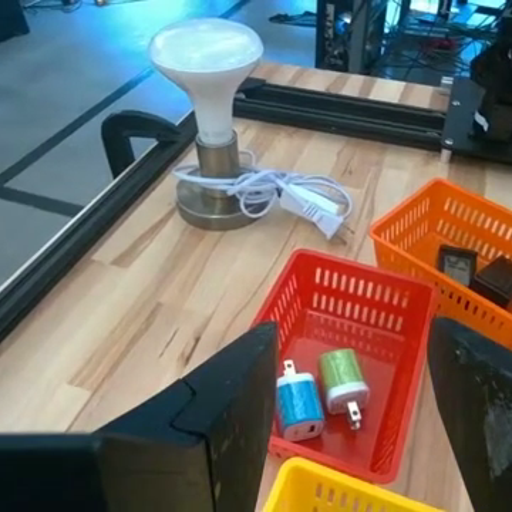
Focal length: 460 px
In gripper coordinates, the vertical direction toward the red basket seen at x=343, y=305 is down.
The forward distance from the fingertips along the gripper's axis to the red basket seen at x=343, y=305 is 24.2 cm.
